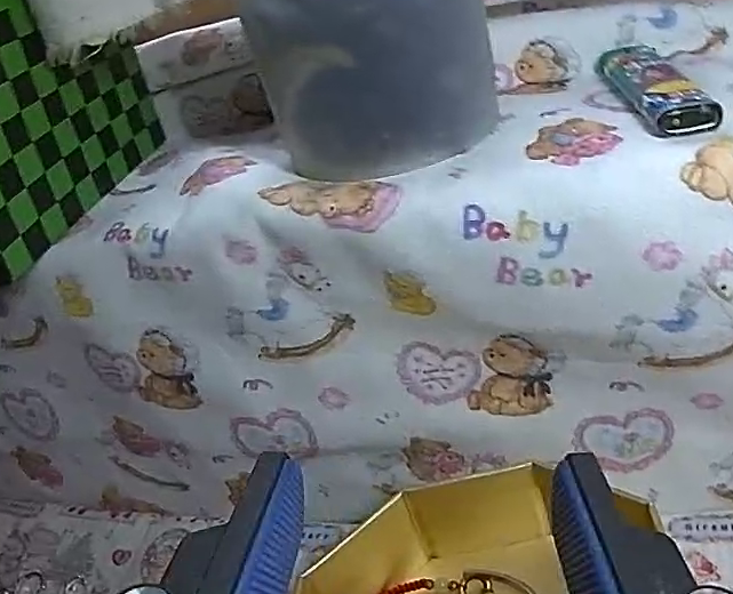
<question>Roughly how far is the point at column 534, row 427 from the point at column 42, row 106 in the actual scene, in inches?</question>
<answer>approximately 9 in</answer>
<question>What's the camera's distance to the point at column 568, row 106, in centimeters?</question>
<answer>approximately 23 cm</answer>
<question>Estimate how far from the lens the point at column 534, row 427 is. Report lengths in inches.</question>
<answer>approximately 10 in</answer>
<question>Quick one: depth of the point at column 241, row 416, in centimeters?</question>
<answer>approximately 27 cm</answer>
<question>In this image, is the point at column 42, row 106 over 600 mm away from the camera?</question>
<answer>no</answer>
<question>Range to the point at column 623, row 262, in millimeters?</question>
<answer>approximately 190 mm</answer>
